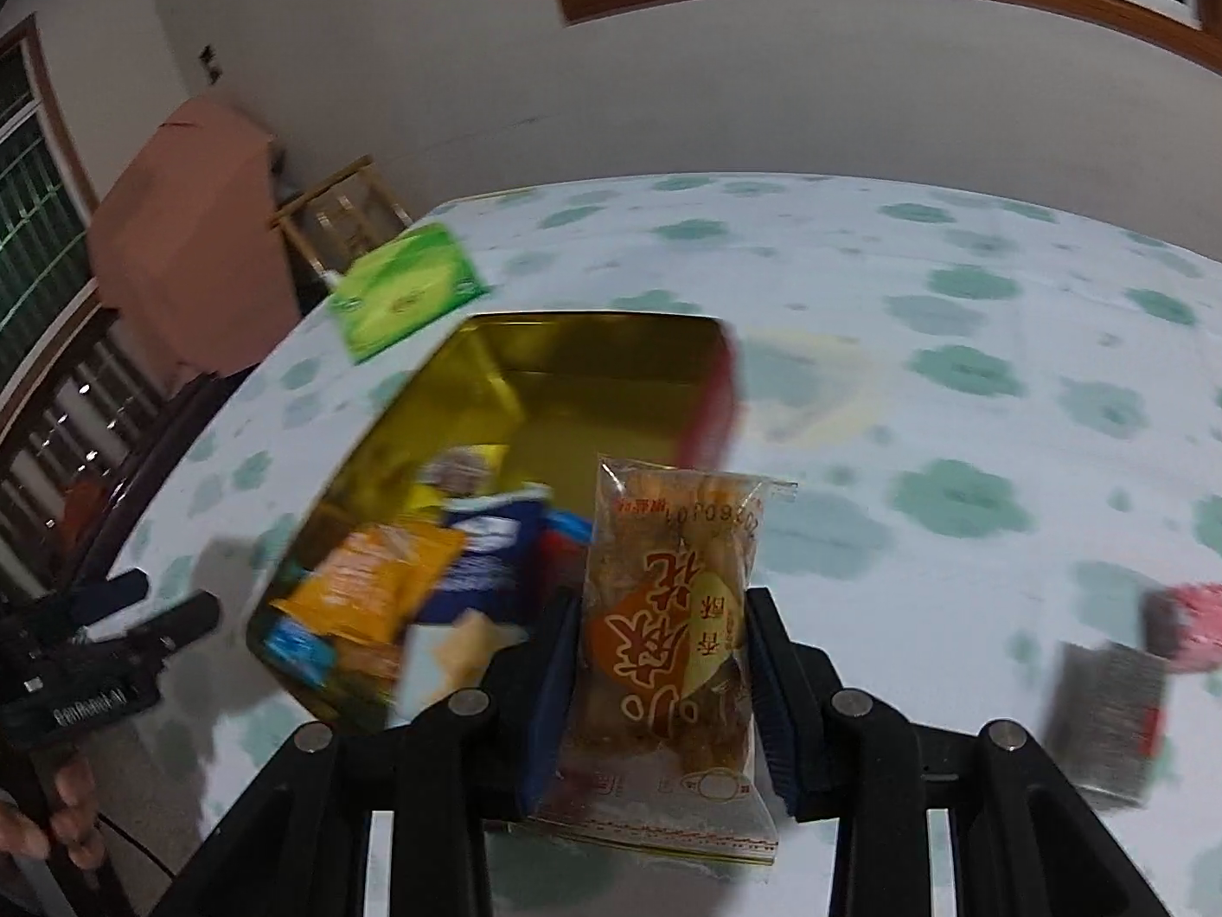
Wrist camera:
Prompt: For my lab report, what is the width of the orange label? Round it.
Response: roughly 3 cm

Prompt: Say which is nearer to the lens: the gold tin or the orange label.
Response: the orange label

